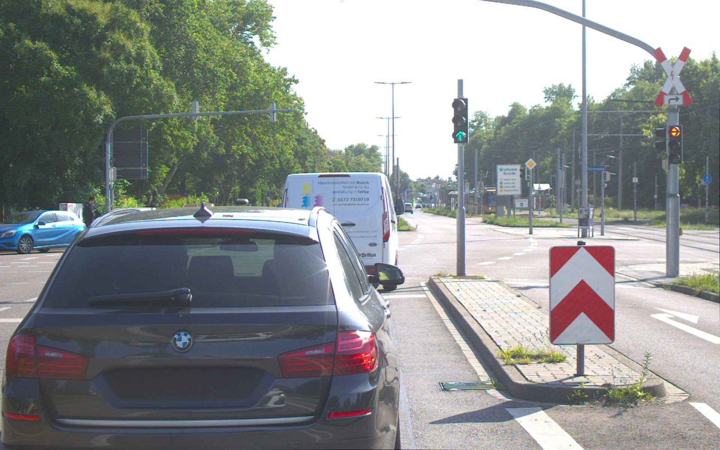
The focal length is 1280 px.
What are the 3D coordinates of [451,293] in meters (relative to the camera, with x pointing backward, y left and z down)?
(-19.78, -1.45, 1.11)

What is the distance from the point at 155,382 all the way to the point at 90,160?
57.7 metres

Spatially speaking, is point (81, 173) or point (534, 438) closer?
point (534, 438)

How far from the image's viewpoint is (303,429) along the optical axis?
5.26 m

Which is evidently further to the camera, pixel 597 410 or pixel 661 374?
pixel 661 374

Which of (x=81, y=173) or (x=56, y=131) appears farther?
(x=81, y=173)

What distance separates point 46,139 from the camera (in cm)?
5724

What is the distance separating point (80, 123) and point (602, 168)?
74.4 feet

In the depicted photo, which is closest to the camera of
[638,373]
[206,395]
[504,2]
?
[206,395]

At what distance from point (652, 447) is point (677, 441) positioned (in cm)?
33

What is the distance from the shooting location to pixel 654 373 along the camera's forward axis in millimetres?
10584

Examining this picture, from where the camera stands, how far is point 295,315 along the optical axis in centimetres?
526

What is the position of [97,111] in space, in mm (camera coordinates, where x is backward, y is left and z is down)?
(-55846, 11291, -4711)

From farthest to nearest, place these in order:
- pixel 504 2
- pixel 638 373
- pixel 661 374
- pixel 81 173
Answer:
pixel 81 173 > pixel 504 2 > pixel 661 374 > pixel 638 373

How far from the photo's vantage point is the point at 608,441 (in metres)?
8.03

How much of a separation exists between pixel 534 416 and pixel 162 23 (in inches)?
2339

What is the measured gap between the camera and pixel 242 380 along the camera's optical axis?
5271mm

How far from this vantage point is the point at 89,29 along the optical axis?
57.8 meters

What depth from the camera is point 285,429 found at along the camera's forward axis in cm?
529

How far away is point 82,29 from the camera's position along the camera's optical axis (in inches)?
2264

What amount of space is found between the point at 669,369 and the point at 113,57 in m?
48.5

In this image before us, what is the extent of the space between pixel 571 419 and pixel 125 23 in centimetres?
5407

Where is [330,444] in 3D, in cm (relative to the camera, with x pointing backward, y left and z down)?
(-519, 11, 90)
